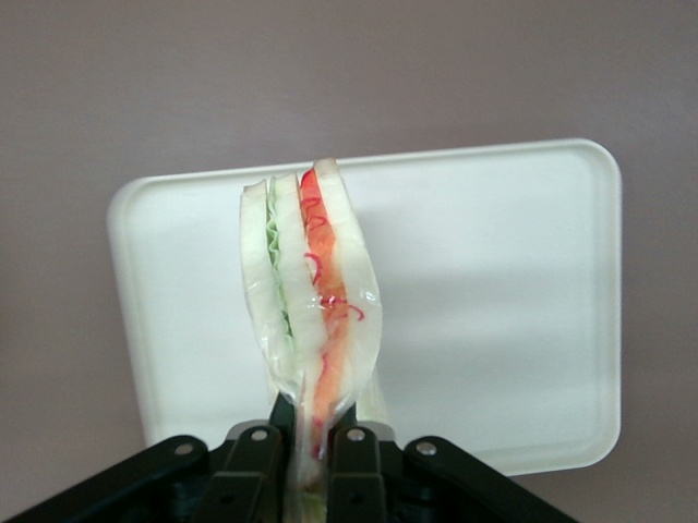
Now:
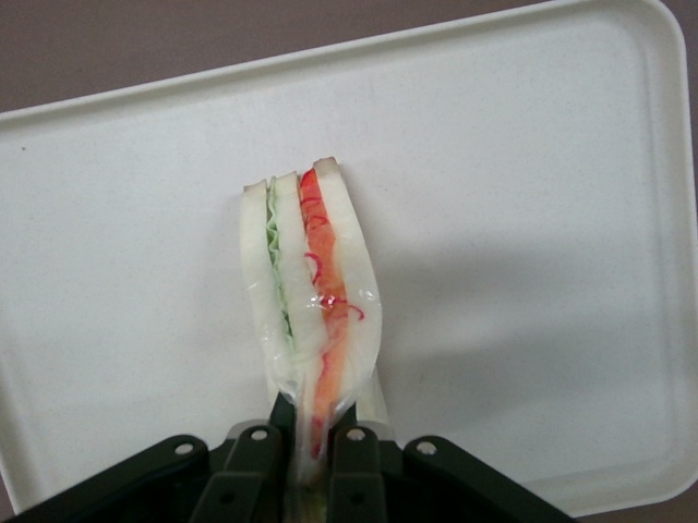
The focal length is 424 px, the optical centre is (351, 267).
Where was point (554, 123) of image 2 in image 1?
[539, 212]
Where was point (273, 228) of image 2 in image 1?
moved
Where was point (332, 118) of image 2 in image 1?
[398, 193]
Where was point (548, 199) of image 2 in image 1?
[531, 260]
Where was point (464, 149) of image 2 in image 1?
[480, 223]
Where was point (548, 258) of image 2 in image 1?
[527, 298]
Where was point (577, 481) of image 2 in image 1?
[532, 450]
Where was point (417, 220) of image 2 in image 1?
[445, 265]
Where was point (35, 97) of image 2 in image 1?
[202, 158]
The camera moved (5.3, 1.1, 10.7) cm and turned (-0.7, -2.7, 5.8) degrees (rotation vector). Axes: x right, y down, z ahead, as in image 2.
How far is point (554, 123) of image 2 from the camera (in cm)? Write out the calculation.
In image 1: (539, 212)
Lens distortion: small
Corrected for the turn = (539, 212) rotated by (0.7, 2.7, -5.8) degrees = (557, 185)
Parallax in y = 185 - 123 = 62 px
Pixels from centre = 185 - 267 = -82 px
Depth = (focal length · move down - pixels from centre · move ahead) / parallax = (424 · 1.1 - (-82) · 10.7) / 62 = (466.4 - (-877.4)) / 62 = 1343.8 / 62 = 21.7 cm
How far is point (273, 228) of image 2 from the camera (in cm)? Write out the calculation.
In image 1: it moved, so can't triangulate
Depth by eye ≈ 16.6 cm
